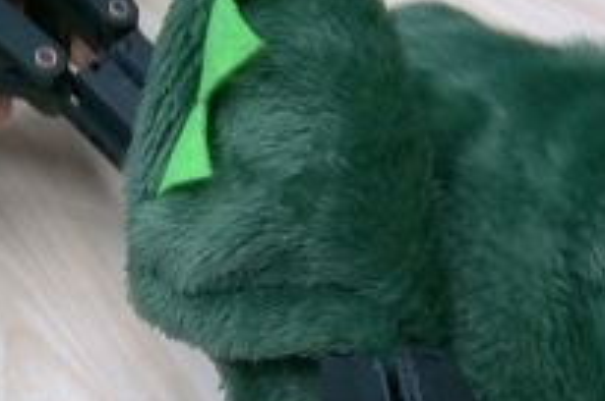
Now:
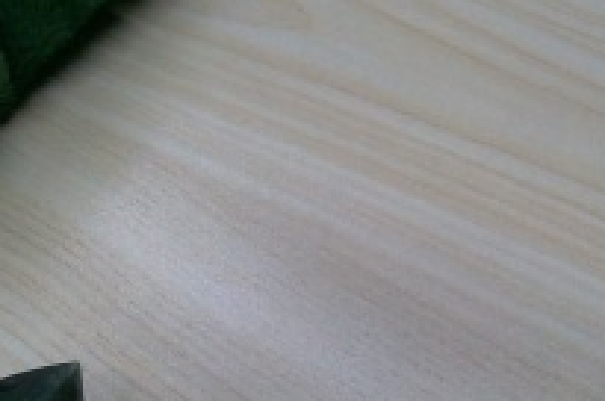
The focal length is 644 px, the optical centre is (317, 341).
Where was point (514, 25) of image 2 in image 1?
out of view
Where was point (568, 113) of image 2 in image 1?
out of view
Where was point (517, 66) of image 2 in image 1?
out of view
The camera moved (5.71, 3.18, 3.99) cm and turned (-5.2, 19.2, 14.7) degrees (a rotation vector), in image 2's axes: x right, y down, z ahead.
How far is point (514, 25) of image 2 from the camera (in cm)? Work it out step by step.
Same point in image 1: out of view, so can't triangulate
Estimated depth ≈ 15.0 cm
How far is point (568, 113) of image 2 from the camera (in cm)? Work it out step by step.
Same point in image 1: out of view, so can't triangulate
Estimated depth ≈ 13.7 cm
